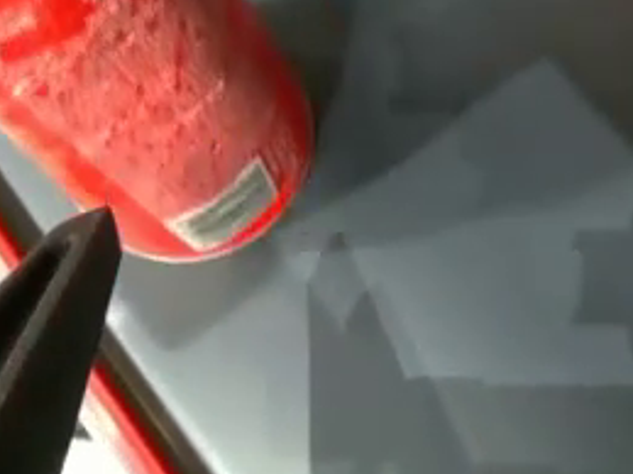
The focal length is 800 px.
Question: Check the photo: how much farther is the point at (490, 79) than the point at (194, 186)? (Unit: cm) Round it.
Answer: Depth difference is 5 cm.

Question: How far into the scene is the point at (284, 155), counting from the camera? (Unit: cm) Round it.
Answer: Close to 20 cm.

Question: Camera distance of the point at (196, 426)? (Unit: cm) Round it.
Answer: Approximately 22 cm.

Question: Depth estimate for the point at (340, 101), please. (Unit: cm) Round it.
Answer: That's 23 cm.

